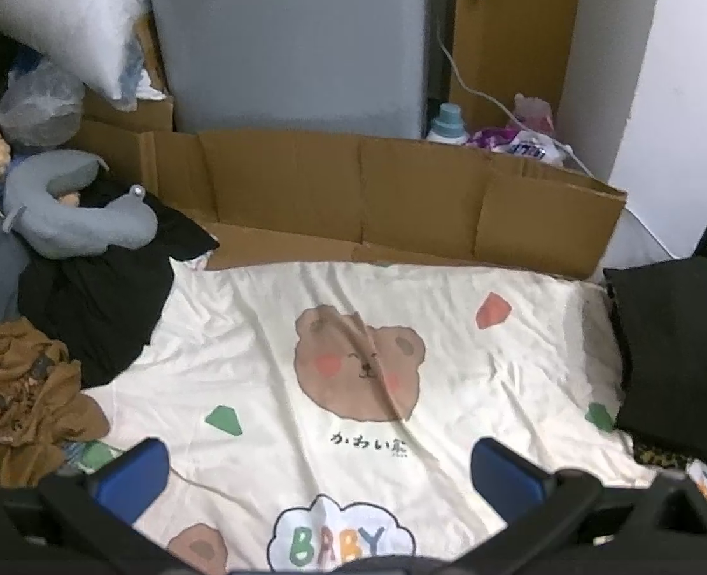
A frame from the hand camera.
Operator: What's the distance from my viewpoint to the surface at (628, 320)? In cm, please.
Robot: 62.2
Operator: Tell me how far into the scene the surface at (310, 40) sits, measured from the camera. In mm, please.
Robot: 684
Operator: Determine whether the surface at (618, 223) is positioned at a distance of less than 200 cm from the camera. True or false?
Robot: true
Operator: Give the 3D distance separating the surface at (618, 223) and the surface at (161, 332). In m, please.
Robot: 0.773
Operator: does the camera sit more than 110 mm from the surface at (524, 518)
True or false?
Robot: false
